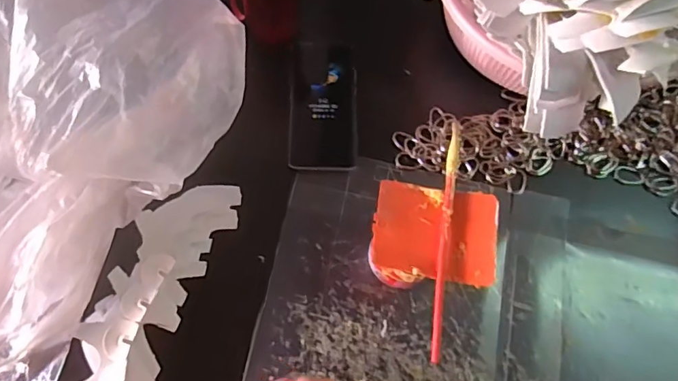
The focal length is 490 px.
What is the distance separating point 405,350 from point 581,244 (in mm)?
204

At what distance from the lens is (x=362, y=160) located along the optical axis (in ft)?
1.751

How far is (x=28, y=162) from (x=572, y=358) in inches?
20.52

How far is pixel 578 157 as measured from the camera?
0.553 m

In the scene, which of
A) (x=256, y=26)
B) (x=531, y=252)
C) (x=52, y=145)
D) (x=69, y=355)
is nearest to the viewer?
(x=52, y=145)

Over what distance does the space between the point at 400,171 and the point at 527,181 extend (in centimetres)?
13.1

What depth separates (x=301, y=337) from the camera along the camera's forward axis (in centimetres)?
46.9

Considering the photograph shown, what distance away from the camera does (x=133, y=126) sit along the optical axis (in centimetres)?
43.3

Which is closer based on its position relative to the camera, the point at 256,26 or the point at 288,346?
the point at 288,346

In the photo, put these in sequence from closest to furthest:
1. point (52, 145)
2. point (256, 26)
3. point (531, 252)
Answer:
1. point (52, 145)
2. point (531, 252)
3. point (256, 26)

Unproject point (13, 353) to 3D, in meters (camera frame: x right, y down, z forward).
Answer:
(-0.305, 0.153, 0.436)

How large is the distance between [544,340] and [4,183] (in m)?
0.567

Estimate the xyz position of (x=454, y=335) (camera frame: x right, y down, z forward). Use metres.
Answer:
(0.104, 0.133, 0.481)

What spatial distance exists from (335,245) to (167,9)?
0.285 metres

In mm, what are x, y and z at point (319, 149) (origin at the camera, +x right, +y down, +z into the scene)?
(-23, -45, 531)

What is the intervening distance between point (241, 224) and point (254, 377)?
147mm

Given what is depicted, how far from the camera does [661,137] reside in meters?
0.561

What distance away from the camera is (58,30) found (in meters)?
0.414

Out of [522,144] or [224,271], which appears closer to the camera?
[224,271]

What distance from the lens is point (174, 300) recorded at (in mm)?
468

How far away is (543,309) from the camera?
50.2 centimetres

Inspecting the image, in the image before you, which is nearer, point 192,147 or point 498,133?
point 192,147

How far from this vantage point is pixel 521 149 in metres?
0.546
